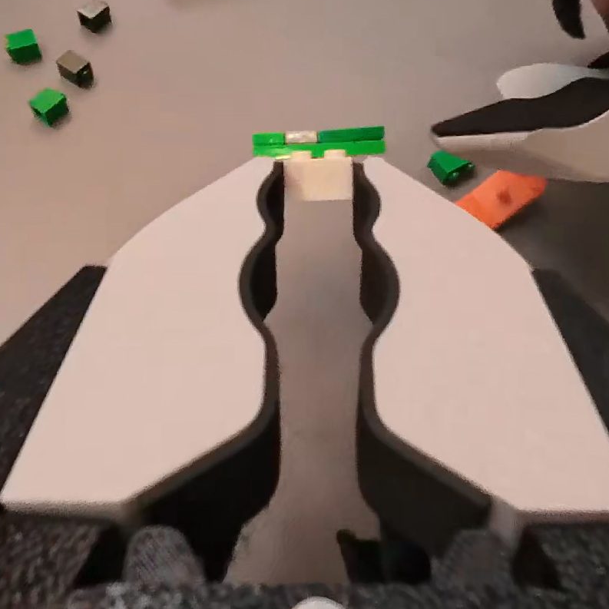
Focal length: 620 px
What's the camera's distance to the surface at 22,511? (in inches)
I'd say 2.6 in.
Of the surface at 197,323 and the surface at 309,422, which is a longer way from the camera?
I'd go with the surface at 309,422.
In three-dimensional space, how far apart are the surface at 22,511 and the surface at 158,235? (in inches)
About 1.9 in, straight-line.
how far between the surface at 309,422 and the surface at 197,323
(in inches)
My estimate is 4.6 in.
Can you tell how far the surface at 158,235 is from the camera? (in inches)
Somewhere near 4.0 in.
